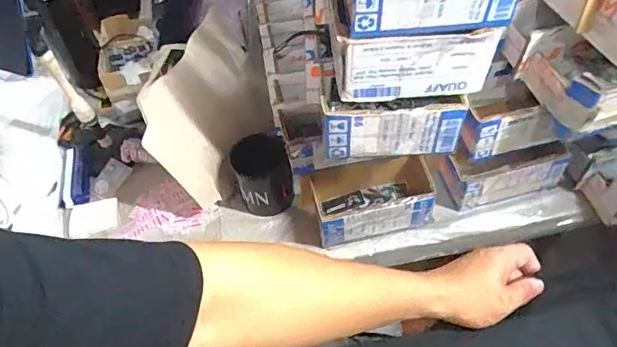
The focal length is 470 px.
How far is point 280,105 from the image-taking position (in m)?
0.613

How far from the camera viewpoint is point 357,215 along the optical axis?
61.1 cm

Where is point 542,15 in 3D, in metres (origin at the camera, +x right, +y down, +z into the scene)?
(0.298, -0.202, 0.600)

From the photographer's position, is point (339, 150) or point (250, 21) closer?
point (339, 150)

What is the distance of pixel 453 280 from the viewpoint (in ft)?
1.437

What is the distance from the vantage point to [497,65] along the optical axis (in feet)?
2.085

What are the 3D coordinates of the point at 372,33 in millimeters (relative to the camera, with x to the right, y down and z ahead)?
(59, -127, 430)

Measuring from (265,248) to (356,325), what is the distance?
0.344 feet

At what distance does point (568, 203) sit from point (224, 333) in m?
0.558

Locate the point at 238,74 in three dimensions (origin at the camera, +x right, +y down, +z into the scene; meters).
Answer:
(-0.113, -0.160, 0.764)

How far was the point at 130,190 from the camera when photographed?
2.543ft

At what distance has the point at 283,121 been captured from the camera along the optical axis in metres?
0.648

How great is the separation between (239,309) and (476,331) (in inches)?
9.41

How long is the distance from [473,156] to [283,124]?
26.0 centimetres

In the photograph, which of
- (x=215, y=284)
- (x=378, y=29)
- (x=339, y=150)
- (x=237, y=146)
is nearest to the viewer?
(x=215, y=284)

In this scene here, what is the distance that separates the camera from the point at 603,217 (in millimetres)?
643

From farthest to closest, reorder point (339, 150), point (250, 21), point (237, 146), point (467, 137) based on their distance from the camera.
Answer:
point (250, 21), point (237, 146), point (467, 137), point (339, 150)

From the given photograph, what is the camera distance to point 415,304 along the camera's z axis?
42.1 centimetres

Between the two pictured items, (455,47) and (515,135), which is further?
(515,135)

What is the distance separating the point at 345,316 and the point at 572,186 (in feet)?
1.521

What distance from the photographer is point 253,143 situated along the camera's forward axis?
2.228 feet

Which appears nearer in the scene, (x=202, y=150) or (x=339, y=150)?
(x=339, y=150)

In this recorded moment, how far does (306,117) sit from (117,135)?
0.352m
